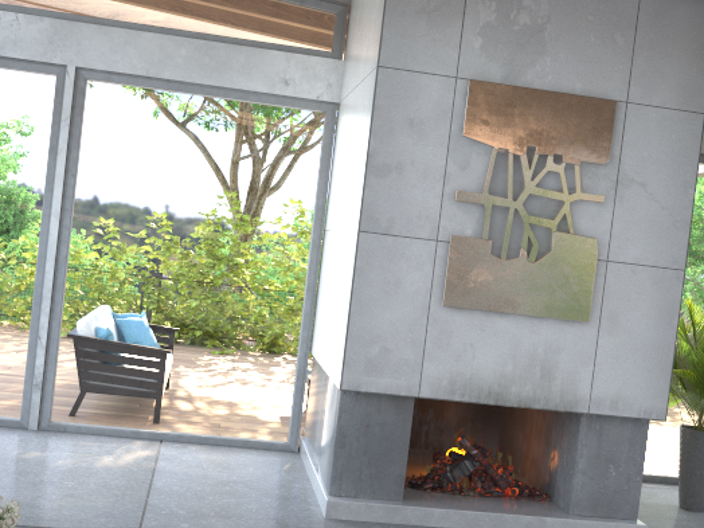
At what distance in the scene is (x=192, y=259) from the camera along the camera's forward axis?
29.7ft

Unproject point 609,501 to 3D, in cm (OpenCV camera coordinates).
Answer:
(162, 150, 737)

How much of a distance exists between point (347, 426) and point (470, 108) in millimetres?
2039

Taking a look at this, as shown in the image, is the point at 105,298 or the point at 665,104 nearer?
the point at 665,104

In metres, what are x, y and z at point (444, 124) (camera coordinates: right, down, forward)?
(0.55, -0.82, 7.05)

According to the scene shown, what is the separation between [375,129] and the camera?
7.01 m

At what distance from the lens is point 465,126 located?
23.0ft

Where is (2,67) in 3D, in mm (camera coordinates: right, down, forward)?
(-2525, -1415, 8826)

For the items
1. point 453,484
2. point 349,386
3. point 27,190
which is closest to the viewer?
point 349,386

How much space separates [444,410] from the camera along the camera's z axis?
363 inches

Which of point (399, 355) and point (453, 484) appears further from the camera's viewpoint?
point (453, 484)

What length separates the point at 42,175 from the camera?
890cm

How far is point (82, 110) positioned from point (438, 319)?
3389 millimetres

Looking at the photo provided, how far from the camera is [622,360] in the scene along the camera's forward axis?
284 inches

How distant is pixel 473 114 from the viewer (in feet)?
23.1

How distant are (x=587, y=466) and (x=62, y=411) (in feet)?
13.0

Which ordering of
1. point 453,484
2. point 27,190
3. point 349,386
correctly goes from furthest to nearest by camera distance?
point 27,190, point 453,484, point 349,386

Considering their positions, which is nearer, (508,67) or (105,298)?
(508,67)

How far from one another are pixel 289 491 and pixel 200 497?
69 centimetres

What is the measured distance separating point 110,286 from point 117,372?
645 millimetres

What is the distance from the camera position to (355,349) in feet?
23.1

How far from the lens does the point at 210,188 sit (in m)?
9.04

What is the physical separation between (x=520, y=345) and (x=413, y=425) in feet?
7.40
